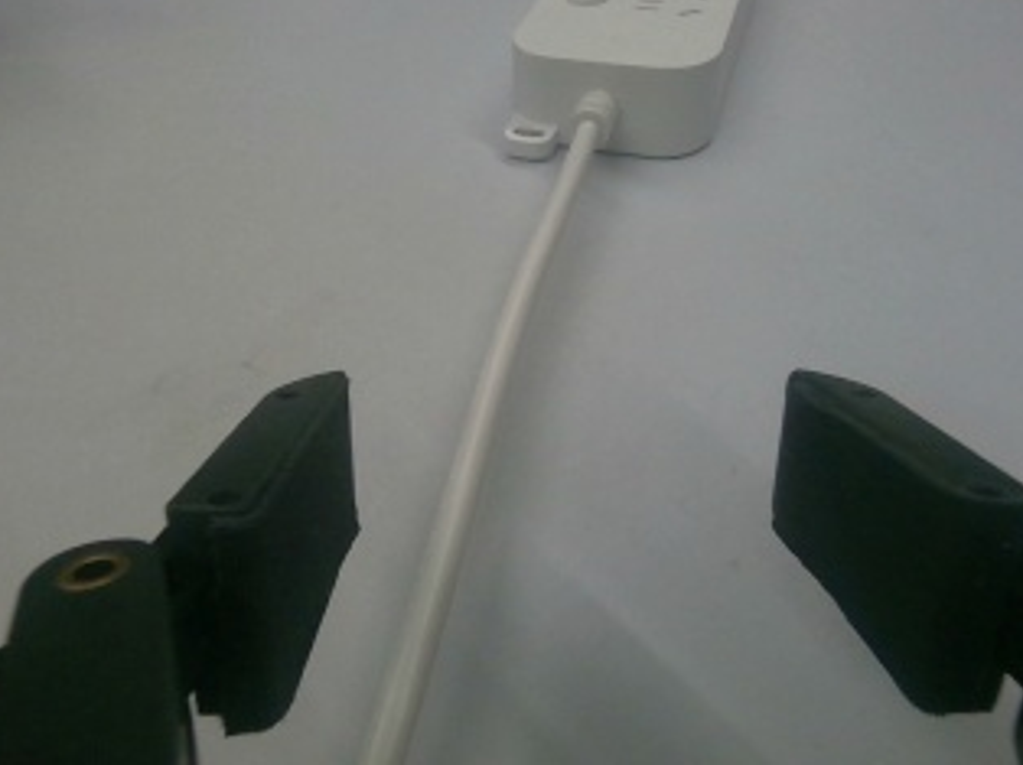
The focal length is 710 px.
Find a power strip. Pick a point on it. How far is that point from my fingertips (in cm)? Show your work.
Where the fingertips would meet: at (543, 428), depth ≈ 11.2 cm
Power strip: at (633, 40), depth ≈ 21.3 cm
Ahead = object depth − fingertip depth = 21.3 − 11.2 = 10.1 cm
Right of the fingertips ≈ 3.6 cm
Down from the fingertips ≈ -11.0 cm
Distance = √(ahead² + right² + down²) = √(10.1² + 3.6² + (-11.0)²) = 15.4 cm
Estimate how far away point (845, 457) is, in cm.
8.4
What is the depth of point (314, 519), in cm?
8.3
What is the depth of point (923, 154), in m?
0.218
